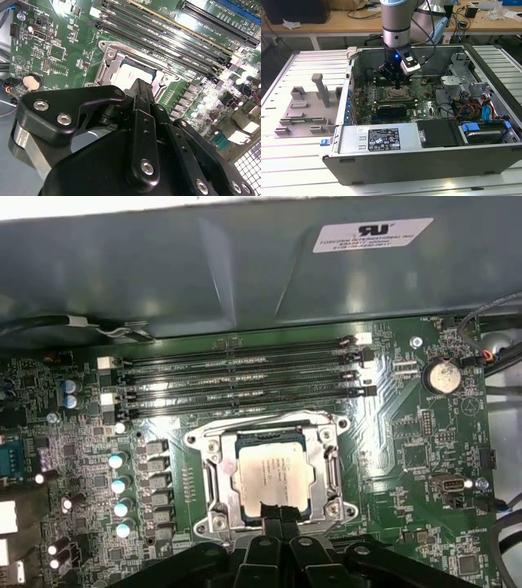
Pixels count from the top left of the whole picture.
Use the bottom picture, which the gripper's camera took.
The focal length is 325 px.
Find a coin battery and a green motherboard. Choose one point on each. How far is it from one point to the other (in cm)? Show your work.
Coin battery: pixel (443, 375), depth ≈ 20.1 cm
Green motherboard: pixel (407, 466), depth ≈ 20.7 cm
Difference across the image ≈ 6.1 cm
Depth difference = 20.7 − 20.1 = 0.6 cm
Distance = √(difference across the image² + depth difference²) = √(6.1² + 0.6²) = 6.1 cm
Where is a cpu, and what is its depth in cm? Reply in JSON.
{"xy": [272, 470], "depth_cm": 19.5}
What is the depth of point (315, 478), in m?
0.197
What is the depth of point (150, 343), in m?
0.198
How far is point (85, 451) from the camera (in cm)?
19.8
